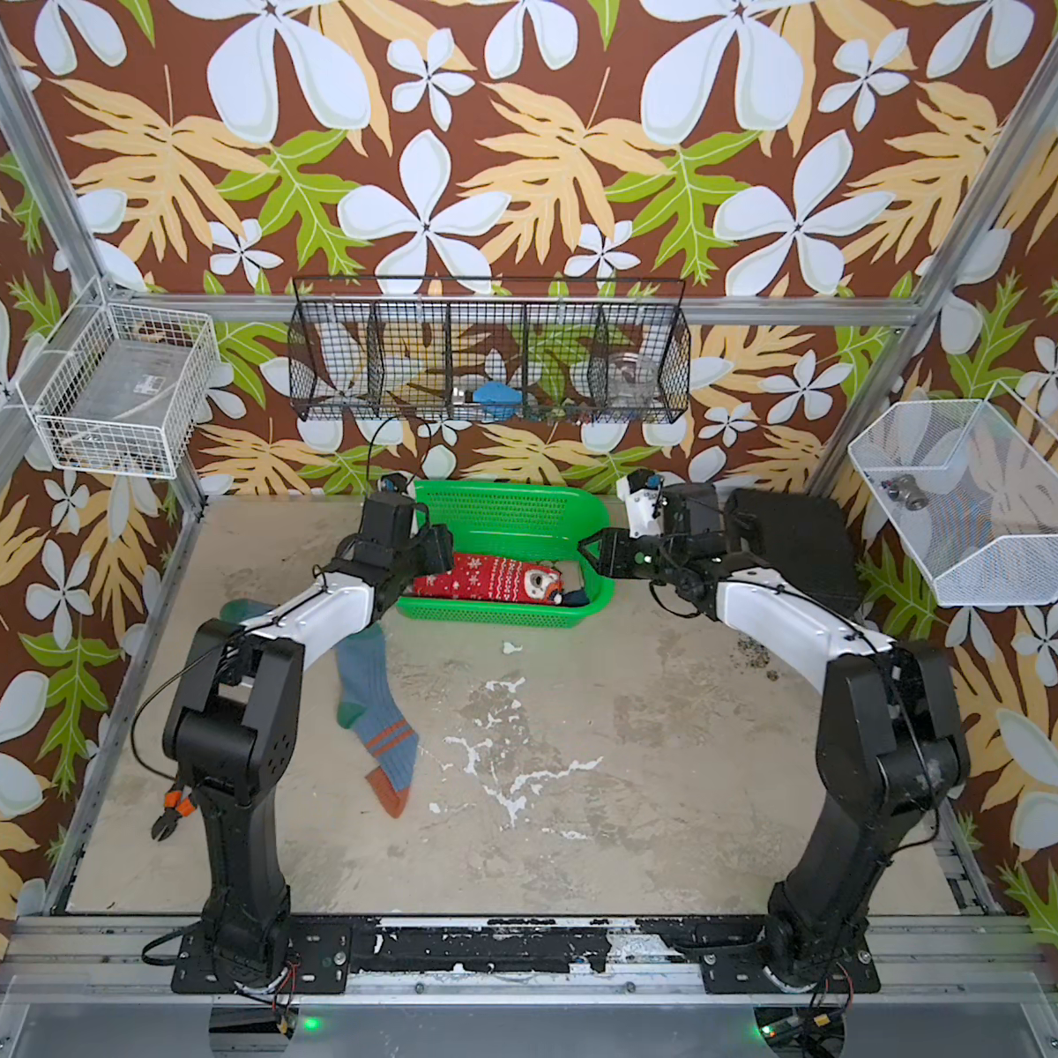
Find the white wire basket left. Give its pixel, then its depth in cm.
(116, 391), 86.2 cm
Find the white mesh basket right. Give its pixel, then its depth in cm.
(990, 506), 83.1 cm
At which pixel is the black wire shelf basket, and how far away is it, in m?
(376, 348), 0.988 m
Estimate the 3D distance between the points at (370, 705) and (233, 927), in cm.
35.5
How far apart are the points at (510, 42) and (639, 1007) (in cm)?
110.3
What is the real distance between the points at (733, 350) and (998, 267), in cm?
32.9
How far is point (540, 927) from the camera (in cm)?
78.5
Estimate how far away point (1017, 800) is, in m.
0.80
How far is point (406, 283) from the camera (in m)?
0.93
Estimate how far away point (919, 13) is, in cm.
70.4
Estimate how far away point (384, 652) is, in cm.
101.9
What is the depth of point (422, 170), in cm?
81.5
